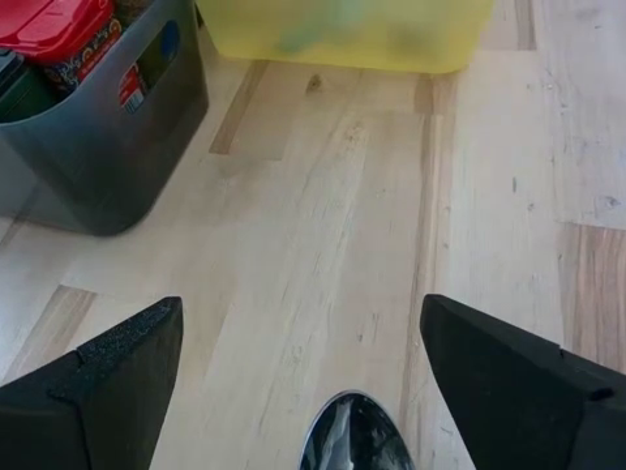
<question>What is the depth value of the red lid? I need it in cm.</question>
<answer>17.4 centimetres</answer>
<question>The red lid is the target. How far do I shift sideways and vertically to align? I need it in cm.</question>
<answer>left: 10.2 centimetres, then up: 7.9 centimetres</answer>
